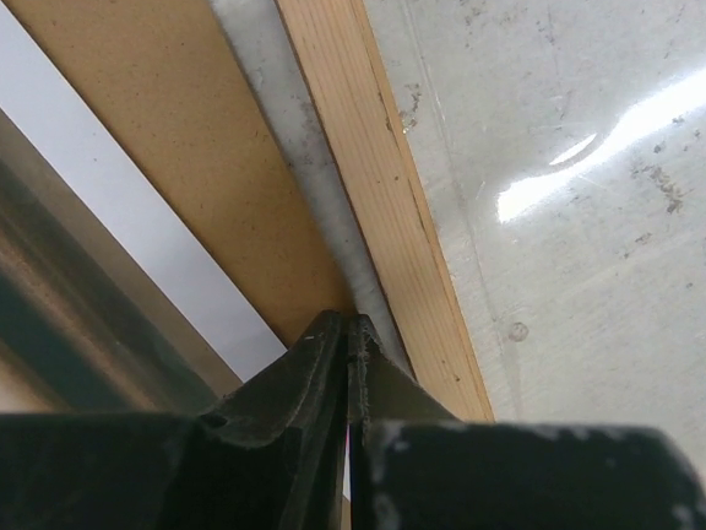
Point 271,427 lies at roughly 0.070 metres from the camera.
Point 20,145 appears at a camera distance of 0.130 metres.
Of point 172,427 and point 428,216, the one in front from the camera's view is point 172,427.
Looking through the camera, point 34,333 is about 0.146 metres away.
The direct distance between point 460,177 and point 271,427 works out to 0.101 metres.
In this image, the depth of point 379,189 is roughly 0.138 metres.
